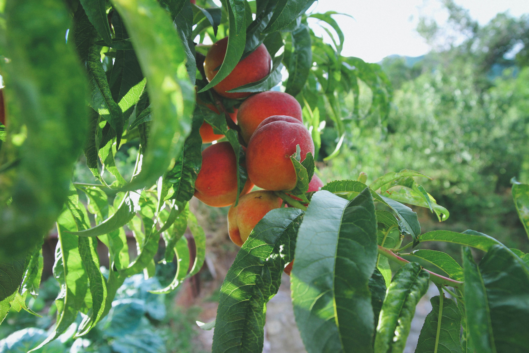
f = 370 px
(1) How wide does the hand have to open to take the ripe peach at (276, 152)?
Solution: 7.4 centimeters.
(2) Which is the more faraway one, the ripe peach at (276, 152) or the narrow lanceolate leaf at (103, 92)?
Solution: The ripe peach.
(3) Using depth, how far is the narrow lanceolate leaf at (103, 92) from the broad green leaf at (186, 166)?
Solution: 9.1 centimeters.
